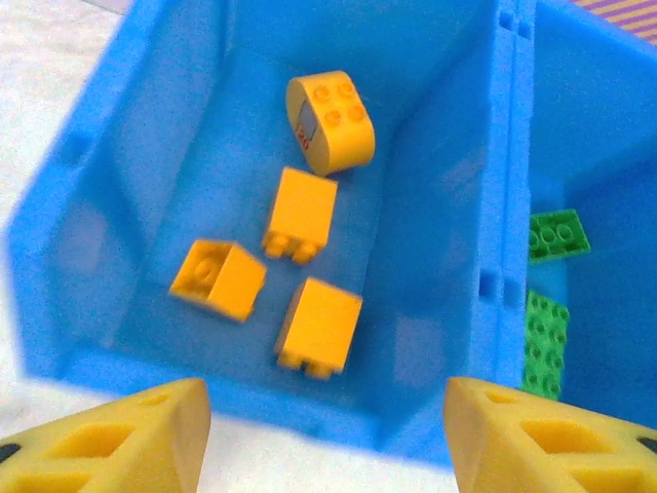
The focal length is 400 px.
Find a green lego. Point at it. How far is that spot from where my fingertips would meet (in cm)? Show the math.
Where the fingertips would meet: at (326, 400), depth ≈ 9.3 cm
Green lego: at (557, 236), depth ≈ 27.8 cm
Forward = object depth - fingertip depth = 27.8 - 9.3 = 18.5 cm
Right of the fingertips ≈ 16.3 cm
Down from the fingertips ≈ -4.3 cm
Total distance = √(forward² + right² + down²) = √(18.5² + 16.3² + (-4.3)²) = 25.0 cm
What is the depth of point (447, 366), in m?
0.143
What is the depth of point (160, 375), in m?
0.155
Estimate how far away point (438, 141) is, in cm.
21.4
